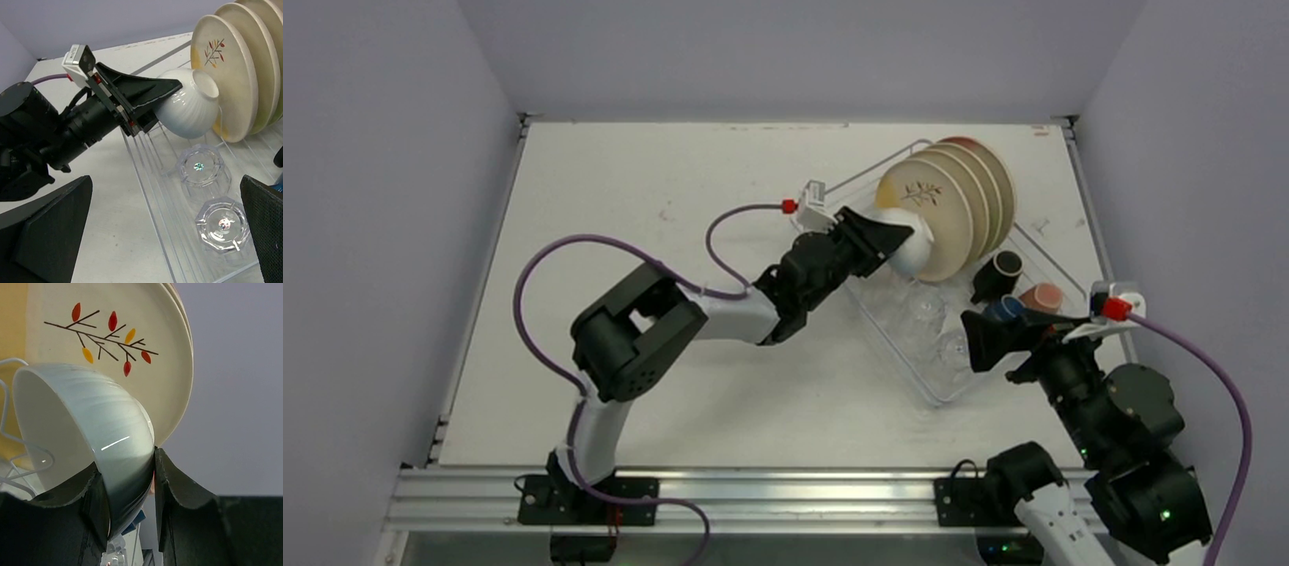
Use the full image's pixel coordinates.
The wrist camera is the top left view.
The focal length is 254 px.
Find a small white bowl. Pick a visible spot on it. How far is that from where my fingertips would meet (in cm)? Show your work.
Where the fingertips would meet: pixel (164, 172), depth: about 14.9 cm
Small white bowl: pixel (188, 109), depth: about 35.4 cm
Ahead = object depth - fingertip depth = 35.4 - 14.9 = 20.5 cm
Right of the fingertips: about 3.2 cm
Down from the fingertips: about -6.4 cm
Total distance = sqrt(ahead^2 + right^2 + down^2) = sqrt(20.5^2 + 3.2^2 + (-6.4)^2) = 21.7 cm
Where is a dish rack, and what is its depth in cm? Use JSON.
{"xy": [149, 176], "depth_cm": 49.4}
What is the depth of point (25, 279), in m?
0.081
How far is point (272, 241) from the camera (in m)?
0.101
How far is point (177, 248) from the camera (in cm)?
40.5
